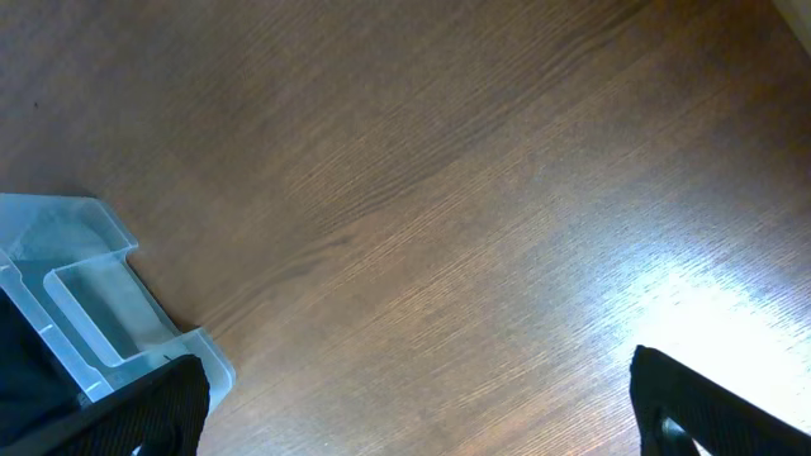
On which side, left or right, of the fingers is the dark fabric near (x=38, y=394)? Answer in a sentence. -> Relative to the end effector, the dark fabric near (x=38, y=394) falls on the left.
i need the depth for the dark fabric near (x=38, y=394)
Answer in a sentence. -> The camera sees the dark fabric near (x=38, y=394) at a depth of 14.1 in.
